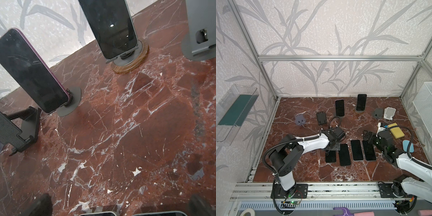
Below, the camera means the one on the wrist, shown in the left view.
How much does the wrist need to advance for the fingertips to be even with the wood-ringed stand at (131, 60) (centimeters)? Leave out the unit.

26

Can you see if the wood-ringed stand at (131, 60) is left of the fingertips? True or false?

false

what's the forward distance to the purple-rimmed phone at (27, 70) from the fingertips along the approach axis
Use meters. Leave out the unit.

0.22

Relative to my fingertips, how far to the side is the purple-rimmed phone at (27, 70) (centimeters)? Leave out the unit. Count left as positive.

17

